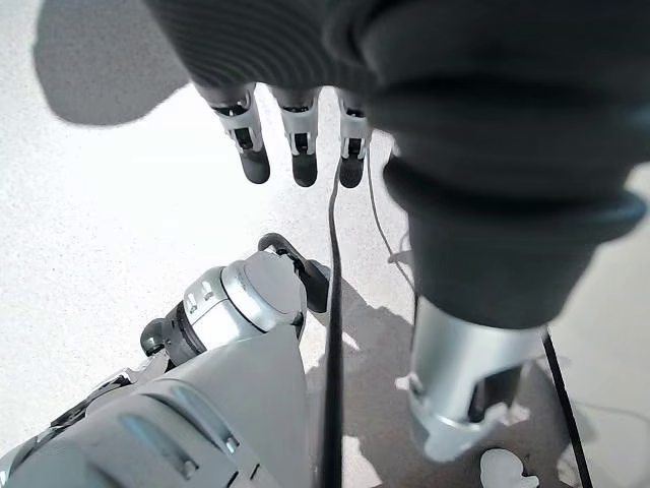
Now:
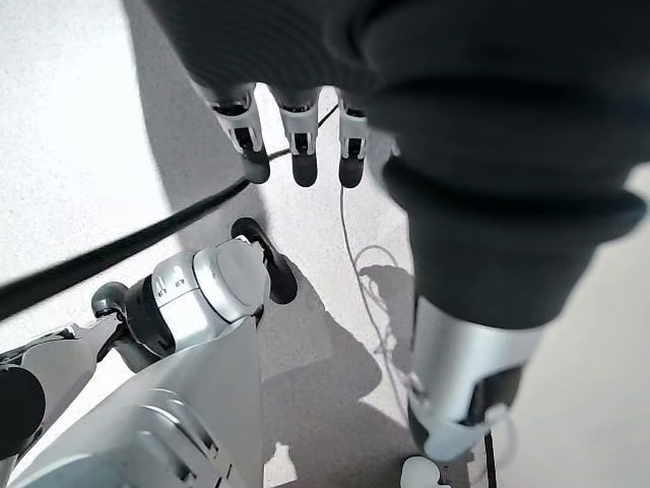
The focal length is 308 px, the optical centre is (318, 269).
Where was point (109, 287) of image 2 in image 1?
[154, 324]
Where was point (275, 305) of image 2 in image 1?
[315, 314]
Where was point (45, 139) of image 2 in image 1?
[71, 195]
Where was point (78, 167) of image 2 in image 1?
[106, 215]
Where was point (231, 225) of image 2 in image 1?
[257, 240]
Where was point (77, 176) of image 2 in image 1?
[106, 224]
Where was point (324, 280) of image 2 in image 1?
[360, 280]
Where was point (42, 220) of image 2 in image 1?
[82, 272]
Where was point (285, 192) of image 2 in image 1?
[305, 199]
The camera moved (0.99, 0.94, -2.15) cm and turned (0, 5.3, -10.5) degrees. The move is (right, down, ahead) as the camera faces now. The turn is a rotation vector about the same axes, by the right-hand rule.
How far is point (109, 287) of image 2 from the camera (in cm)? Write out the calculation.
In image 1: (154, 324)
Lens distortion: small
Corrected for the turn = (154, 324) rotated by (0, -5.3, 10.5) degrees = (108, 292)
Shift in y = 292 - 287 = 5 px, too small to triangulate
Estimated depth ≈ 59.7 cm
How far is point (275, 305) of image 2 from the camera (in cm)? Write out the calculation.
In image 1: (315, 314)
Lens distortion: small
Corrected for the turn = (315, 314) rotated by (0, -5.3, 10.5) degrees = (278, 310)
Shift in y = 310 - 305 = 5 px, too small to triangulate
Estimated depth ≈ 66.0 cm
